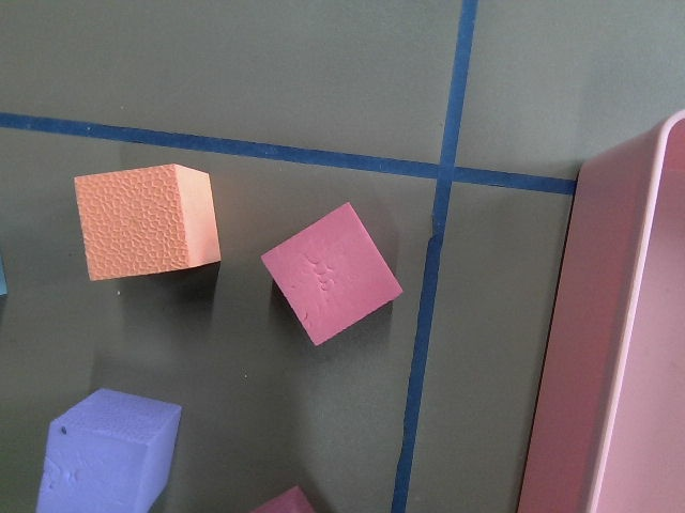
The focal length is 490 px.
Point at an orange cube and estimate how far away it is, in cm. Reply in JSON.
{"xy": [148, 221], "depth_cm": 28.2}
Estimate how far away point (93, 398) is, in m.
0.335
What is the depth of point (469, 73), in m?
0.329
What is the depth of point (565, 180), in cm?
33.3
